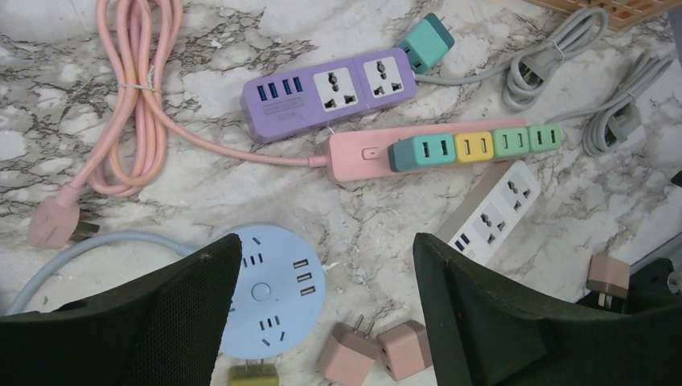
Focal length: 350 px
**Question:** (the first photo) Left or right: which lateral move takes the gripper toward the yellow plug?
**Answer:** Right

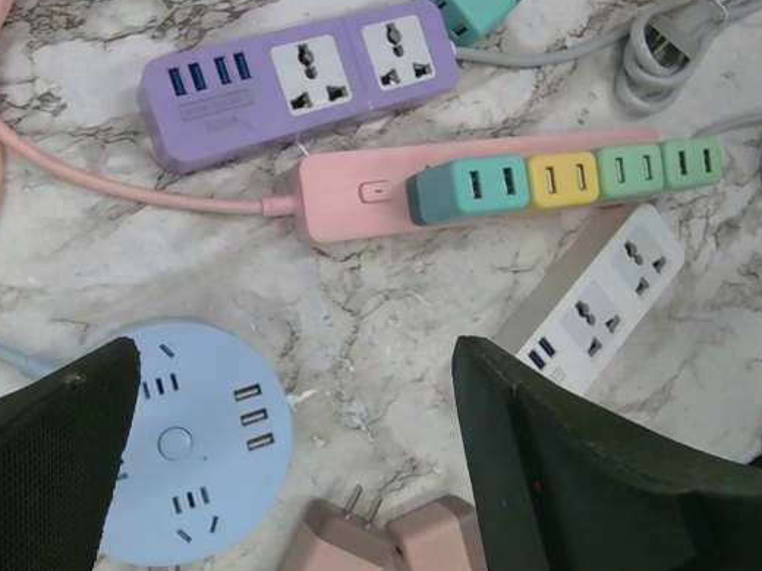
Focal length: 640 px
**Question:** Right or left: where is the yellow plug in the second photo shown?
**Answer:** Right

